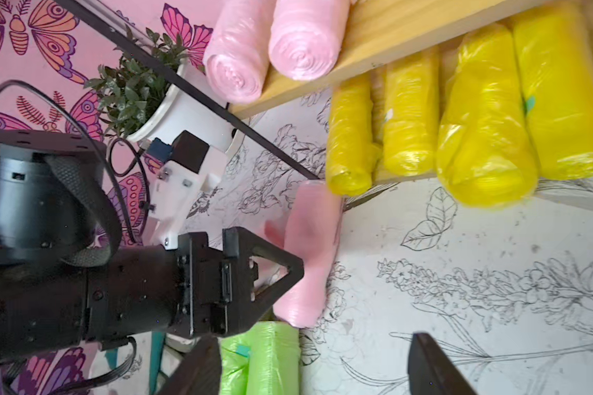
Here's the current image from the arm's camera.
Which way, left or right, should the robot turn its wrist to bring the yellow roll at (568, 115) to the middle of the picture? right
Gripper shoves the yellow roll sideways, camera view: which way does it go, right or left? right
